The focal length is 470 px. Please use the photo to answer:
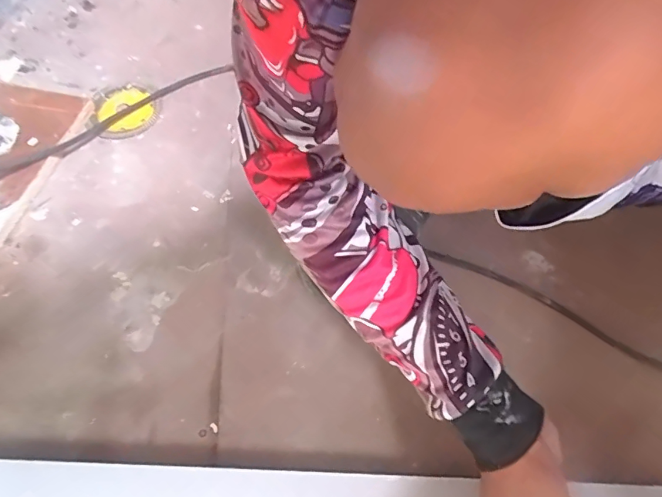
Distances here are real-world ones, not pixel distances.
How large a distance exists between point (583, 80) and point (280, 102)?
18.0 centimetres

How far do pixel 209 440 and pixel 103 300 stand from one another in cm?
19.1

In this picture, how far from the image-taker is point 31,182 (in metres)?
0.551

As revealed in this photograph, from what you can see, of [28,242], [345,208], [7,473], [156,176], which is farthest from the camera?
[156,176]

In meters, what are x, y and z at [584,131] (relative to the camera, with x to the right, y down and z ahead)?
(0.069, -0.032, 0.131)

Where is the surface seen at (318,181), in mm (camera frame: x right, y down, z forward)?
(-9, -45, 310)

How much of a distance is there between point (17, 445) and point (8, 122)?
0.413m

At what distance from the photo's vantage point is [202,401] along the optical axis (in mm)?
444

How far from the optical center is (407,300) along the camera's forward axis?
0.325 m

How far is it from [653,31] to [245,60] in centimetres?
22.2

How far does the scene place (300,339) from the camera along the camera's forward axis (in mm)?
471

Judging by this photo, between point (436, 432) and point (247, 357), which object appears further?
point (247, 357)

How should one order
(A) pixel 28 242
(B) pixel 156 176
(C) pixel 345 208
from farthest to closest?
(B) pixel 156 176, (A) pixel 28 242, (C) pixel 345 208

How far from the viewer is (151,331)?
1.561ft

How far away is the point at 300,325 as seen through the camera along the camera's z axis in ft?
1.568

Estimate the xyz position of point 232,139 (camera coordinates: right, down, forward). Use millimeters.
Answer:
(-128, -140, 605)

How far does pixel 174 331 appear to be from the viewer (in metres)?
0.480

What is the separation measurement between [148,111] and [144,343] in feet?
1.097

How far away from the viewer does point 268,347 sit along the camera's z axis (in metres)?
0.469

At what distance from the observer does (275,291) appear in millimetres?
504

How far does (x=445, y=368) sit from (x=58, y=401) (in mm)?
364

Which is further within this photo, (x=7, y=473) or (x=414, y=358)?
(x=7, y=473)

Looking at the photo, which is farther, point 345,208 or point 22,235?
point 22,235
